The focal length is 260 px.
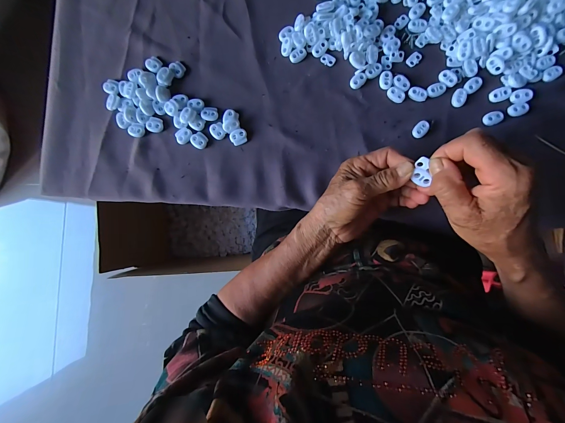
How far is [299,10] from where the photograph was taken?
0.341 m

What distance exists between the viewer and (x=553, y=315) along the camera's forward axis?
23.0 centimetres

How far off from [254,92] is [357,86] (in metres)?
0.131

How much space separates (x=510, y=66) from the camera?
316mm

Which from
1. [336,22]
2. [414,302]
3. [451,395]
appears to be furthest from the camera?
[336,22]

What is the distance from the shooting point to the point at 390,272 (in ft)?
0.924

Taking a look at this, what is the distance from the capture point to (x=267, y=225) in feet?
1.501

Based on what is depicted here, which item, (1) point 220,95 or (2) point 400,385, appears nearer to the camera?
(2) point 400,385

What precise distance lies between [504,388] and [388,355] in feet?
0.241

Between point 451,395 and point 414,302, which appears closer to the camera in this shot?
point 451,395

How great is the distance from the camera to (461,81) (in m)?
0.322

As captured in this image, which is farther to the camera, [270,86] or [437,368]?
[270,86]

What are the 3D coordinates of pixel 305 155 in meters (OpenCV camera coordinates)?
(0.030, -0.071, 0.334)

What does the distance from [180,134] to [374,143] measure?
24.7cm

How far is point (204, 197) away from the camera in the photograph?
34.3 cm

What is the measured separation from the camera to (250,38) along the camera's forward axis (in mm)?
345

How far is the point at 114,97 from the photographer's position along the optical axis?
0.348 m

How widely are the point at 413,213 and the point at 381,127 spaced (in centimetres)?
11.7

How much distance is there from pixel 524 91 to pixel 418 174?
20.2 cm

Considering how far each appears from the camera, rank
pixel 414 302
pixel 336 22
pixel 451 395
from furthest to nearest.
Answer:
pixel 336 22
pixel 414 302
pixel 451 395

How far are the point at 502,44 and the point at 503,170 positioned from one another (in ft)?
0.762

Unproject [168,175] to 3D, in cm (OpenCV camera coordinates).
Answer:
(-14.9, -4.7, 34.5)

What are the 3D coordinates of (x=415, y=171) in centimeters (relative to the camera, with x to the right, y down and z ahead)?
(12.2, -3.7, 24.3)
